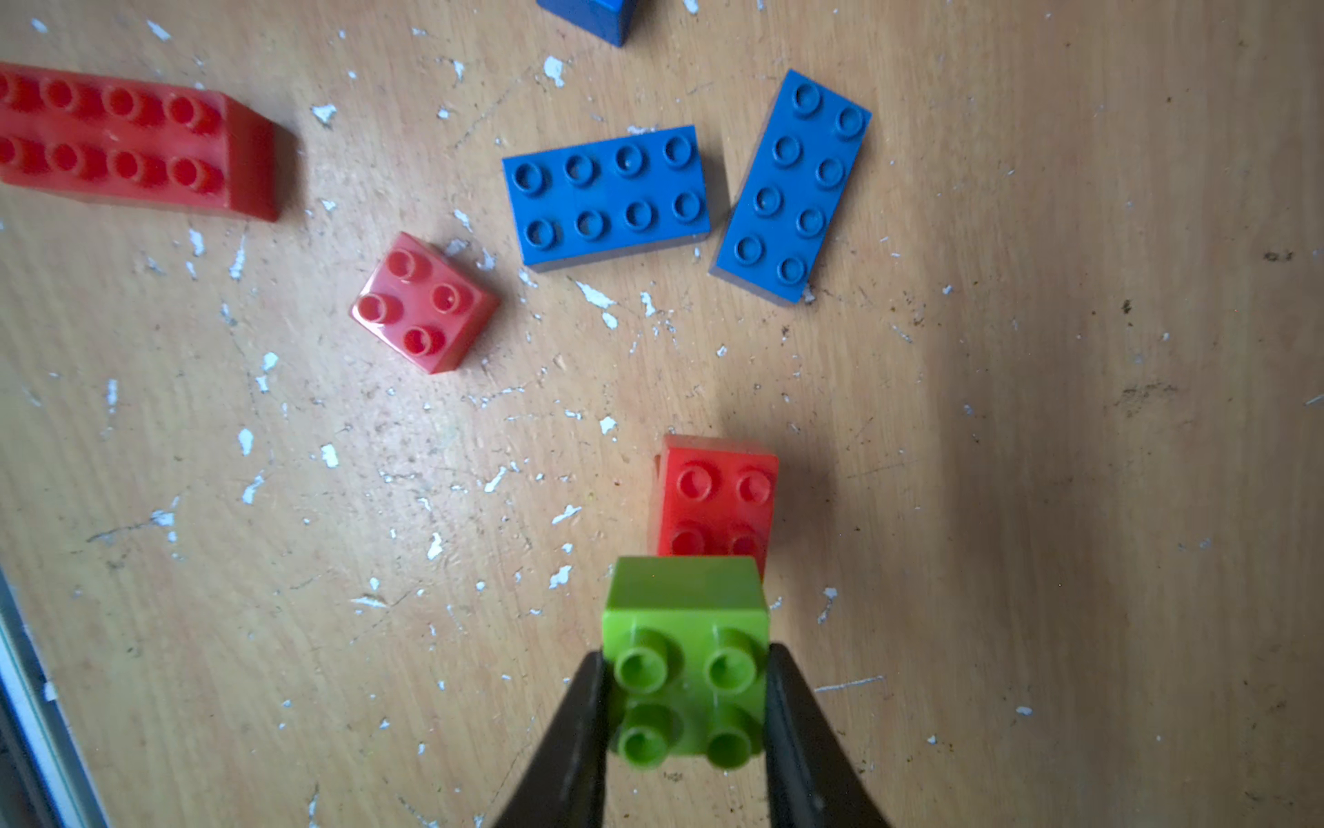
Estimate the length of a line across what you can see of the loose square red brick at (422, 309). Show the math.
Physical size: about 3.1 cm
Edges: (395, 349), (453, 266)
Apparent size = sqrt((453 - 395)^2 + (349 - 266)^2) = 101 px
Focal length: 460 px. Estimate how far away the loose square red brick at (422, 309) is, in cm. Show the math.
Depth = focal length * physical size / apparent size = 460 * 3.1 / 101 = 14.1 cm
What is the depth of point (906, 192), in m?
0.177
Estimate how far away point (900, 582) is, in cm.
20.0
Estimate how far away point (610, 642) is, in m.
0.083
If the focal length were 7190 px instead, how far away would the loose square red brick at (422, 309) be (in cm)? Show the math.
Depth = focal length * physical size / apparent size = 7190 * 3.1 / 101 = 220.7 cm
